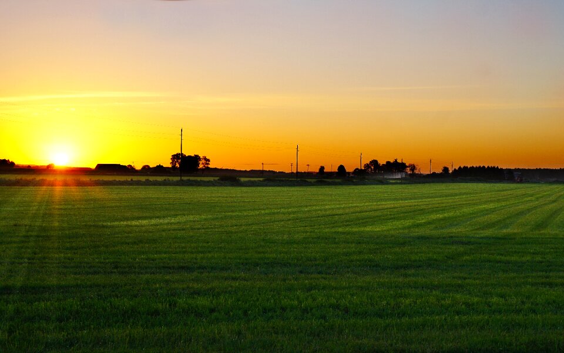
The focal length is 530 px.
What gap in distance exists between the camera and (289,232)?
21.2 metres

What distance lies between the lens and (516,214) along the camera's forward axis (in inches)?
1312

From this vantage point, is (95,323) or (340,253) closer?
(95,323)

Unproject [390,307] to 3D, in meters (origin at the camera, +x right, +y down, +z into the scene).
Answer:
(1.83, 2.21, 8.92)

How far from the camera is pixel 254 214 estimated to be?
1196 inches

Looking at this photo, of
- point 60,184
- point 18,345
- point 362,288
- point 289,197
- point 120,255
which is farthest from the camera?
point 60,184

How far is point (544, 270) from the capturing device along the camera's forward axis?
42.6 ft

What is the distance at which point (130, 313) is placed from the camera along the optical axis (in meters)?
8.49

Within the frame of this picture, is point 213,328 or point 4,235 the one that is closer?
point 213,328

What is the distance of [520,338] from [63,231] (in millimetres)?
17770

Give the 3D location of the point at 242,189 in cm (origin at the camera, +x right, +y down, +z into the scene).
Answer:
(-550, 179, 7319)

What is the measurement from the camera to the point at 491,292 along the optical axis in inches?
400

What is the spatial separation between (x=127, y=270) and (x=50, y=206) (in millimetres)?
24704

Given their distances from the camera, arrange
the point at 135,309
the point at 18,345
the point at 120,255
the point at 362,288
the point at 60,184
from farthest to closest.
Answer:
the point at 60,184 → the point at 120,255 → the point at 362,288 → the point at 135,309 → the point at 18,345

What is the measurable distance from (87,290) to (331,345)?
17.6 feet

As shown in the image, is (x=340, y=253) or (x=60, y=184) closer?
(x=340, y=253)

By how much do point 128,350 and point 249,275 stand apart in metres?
5.20

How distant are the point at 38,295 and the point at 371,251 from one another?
9.52m

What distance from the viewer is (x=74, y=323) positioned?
25.8 ft

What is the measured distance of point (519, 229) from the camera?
2358 cm

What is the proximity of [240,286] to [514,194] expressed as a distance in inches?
2641

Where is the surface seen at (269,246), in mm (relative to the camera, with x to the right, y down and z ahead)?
(-395, 2204, 16500)

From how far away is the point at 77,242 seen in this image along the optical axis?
17.3 m
